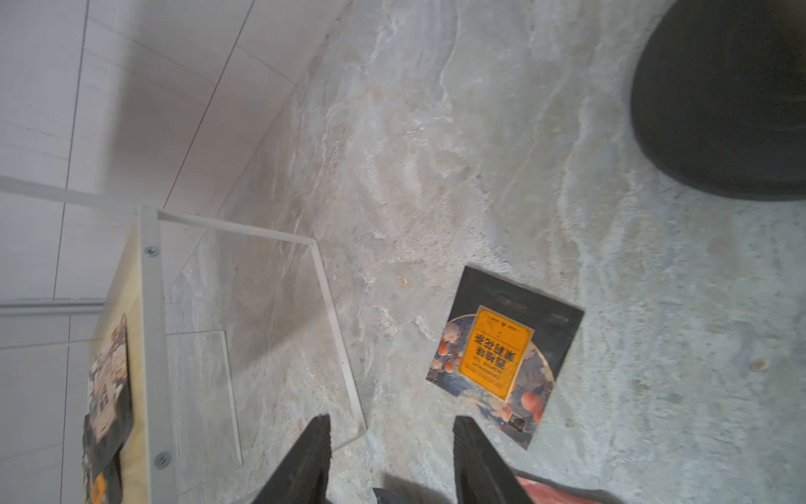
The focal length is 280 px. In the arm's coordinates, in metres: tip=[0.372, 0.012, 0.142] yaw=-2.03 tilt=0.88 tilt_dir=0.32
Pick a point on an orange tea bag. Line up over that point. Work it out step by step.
Orange tea bag: pixel (502, 353)
Where the gripper would land: (511, 367)
Offset right in the image ≈ -0.006 m
Offset up in the image ≈ 0.008 m
Image right, in the arm's axes = (cos(yaw), sin(yaw)) = (cos(-2.03), sin(-2.03)) = (-0.443, -0.896)
Image up, in the arm's axes = (-sin(yaw), cos(yaw)) = (0.896, -0.443)
Move = offset right × image right + offset up × image up = -0.006 × (-0.443, -0.896) + 0.008 × (0.896, -0.443) = (0.010, 0.002) m
Target = tip + move = (0.372, 0.012) + (0.010, 0.002) = (0.382, 0.014) m
Length of the move = √(0.010² + 0.002²) = 0.010 m
Lined up to begin with (within 0.02 m)? 0.010 < 0.02, so yes
